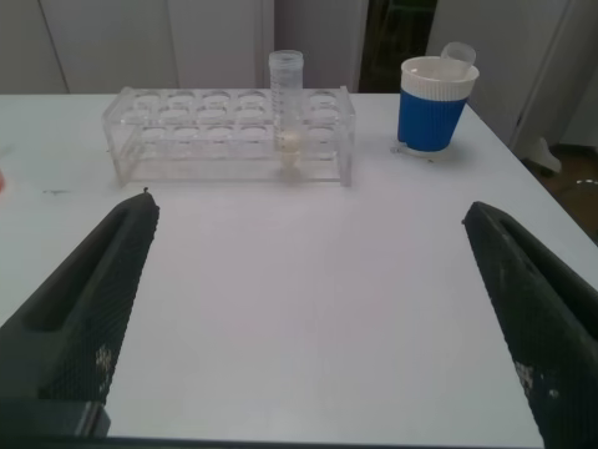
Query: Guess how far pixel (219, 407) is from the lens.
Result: 23.2 centimetres
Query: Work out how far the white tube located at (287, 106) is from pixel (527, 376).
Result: 32.6 centimetres
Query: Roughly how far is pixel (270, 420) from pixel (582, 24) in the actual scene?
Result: 174.1 centimetres
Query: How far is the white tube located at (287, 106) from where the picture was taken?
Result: 37.9 centimetres
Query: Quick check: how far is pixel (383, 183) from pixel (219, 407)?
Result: 27.4 centimetres
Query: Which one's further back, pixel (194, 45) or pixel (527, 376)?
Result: Pixel (194, 45)
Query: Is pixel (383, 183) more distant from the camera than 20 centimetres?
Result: Yes
